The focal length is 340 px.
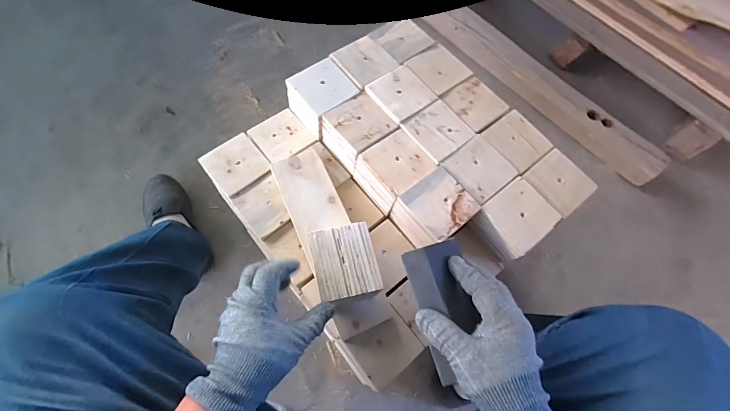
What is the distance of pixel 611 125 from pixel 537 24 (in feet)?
1.414

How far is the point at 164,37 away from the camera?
1.134 m

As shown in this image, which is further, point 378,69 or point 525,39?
point 525,39

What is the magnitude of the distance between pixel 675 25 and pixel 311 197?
91.4 centimetres

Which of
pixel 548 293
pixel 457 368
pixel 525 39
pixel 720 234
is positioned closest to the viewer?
pixel 457 368

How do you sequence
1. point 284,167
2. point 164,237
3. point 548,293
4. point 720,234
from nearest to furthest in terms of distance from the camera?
point 284,167
point 164,237
point 548,293
point 720,234

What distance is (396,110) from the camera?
569 millimetres

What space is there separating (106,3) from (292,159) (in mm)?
1151

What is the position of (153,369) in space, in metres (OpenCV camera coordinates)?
(-0.229, 0.177, 0.370)

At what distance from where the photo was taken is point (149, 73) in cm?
106.1

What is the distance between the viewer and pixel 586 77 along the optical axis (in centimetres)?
119.1

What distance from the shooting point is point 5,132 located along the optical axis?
92.8 centimetres

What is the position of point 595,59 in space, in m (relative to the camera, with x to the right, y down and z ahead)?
(0.781, -0.495, 1.157)

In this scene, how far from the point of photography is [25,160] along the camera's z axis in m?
0.885

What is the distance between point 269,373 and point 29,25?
1454 millimetres

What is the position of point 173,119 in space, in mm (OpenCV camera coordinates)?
(-552, -247, 984)

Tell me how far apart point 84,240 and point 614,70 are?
162.3 centimetres

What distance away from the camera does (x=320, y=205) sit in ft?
1.812

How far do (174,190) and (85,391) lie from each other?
57.2 cm

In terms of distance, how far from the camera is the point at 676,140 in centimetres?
99.2

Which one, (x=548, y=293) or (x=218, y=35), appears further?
(x=218, y=35)

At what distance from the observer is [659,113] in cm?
105.7

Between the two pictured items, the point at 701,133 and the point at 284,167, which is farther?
the point at 701,133
